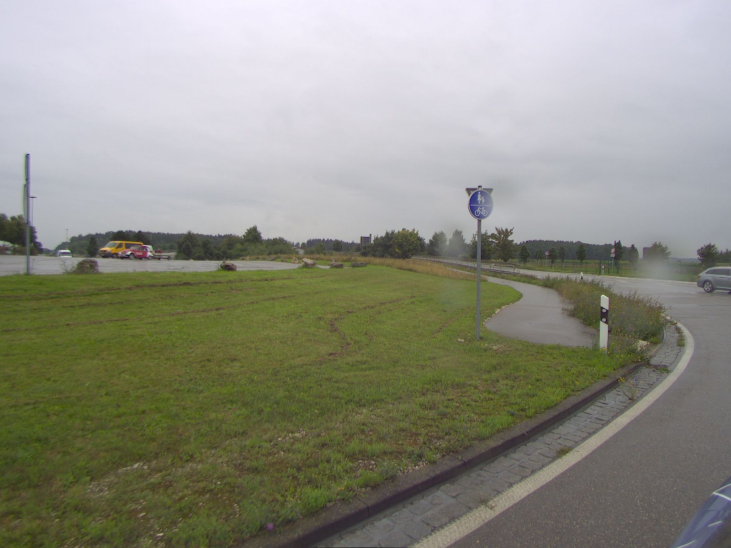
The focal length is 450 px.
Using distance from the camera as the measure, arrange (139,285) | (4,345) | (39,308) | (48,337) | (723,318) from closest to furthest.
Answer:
(4,345)
(48,337)
(39,308)
(139,285)
(723,318)

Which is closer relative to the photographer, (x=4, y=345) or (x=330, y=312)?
(x=4, y=345)

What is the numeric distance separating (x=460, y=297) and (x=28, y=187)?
1412 centimetres

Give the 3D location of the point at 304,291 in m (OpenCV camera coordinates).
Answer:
(-1.84, 0.49, 13.61)

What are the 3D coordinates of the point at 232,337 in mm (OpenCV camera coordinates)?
(-2203, 1014, 7527)

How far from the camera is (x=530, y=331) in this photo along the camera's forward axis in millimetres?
10327

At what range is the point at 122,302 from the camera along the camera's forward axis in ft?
30.3

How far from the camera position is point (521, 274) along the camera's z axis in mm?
37428

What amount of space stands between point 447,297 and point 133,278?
10802 mm

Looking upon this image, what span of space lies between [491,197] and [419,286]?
1177 centimetres

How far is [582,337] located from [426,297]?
7120mm

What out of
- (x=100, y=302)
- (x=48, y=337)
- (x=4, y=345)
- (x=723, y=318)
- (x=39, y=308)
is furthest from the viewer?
(x=723, y=318)

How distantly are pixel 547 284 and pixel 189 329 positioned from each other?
87.2ft

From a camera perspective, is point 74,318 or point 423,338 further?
point 423,338

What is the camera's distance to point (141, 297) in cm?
982

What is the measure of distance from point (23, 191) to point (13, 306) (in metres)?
3.86

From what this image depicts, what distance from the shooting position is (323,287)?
15.1 m

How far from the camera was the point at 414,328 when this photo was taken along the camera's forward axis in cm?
1044

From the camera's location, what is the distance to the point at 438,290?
20.3 m

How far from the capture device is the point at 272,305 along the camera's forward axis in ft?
35.2

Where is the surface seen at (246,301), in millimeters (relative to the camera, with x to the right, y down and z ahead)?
(-2807, 627, 10749)

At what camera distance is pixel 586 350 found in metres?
7.99

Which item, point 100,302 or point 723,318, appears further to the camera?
point 723,318
